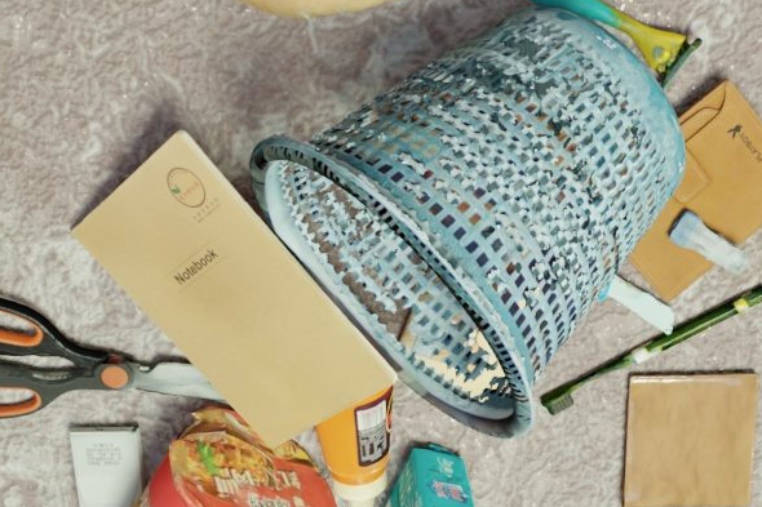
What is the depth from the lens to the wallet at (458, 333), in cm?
85.2
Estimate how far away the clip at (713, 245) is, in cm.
81.3
